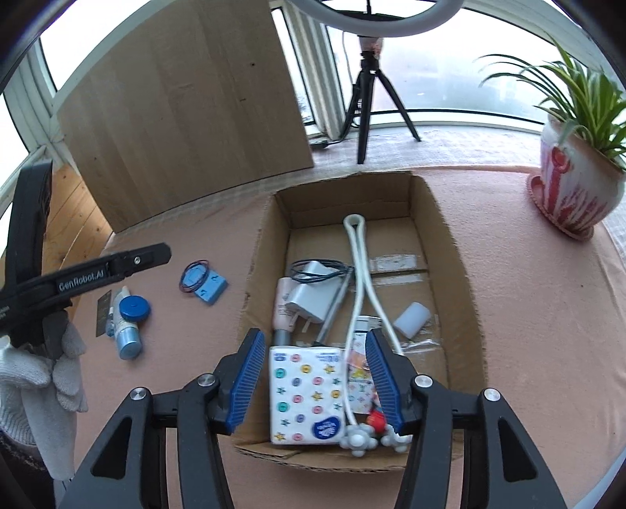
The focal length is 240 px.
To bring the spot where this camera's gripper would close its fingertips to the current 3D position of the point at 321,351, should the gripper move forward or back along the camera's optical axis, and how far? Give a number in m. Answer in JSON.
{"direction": "forward", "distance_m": 0.042}

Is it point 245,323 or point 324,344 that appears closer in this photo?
point 245,323

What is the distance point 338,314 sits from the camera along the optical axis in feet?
0.743

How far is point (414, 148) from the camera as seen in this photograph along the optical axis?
0.373m

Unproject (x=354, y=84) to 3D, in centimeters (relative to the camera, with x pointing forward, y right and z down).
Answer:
(31.4, 6.9, -31.6)

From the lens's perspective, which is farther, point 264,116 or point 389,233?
point 264,116

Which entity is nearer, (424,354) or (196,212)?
(424,354)

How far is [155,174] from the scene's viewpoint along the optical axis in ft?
1.266

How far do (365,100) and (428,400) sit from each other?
1.300 ft

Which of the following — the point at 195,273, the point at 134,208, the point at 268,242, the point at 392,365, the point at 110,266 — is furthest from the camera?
the point at 134,208

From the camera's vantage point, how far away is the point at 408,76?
362mm

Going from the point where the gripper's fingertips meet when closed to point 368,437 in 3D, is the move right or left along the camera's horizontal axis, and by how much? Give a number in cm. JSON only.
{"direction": "right", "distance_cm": 3.3}

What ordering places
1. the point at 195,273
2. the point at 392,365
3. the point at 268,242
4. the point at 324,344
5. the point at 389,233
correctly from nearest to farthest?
the point at 392,365 < the point at 324,344 < the point at 268,242 < the point at 389,233 < the point at 195,273

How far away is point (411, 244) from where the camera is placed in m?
0.250

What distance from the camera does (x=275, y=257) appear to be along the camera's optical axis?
25.1 centimetres

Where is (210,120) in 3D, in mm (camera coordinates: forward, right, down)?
(325, -177, -256)

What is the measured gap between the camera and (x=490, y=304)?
0.639ft

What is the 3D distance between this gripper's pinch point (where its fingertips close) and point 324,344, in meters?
0.086

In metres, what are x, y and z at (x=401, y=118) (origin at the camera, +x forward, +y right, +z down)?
(0.425, 0.191, -0.335)

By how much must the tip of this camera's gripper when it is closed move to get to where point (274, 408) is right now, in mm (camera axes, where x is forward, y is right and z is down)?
(22, -30, 61)

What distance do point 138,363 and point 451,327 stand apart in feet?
1.223

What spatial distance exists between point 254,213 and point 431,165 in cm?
29.7

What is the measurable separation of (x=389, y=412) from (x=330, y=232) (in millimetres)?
237

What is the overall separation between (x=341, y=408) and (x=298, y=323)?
0.315ft

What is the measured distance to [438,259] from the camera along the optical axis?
0.669 ft

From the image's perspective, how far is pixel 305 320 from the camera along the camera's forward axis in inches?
9.01
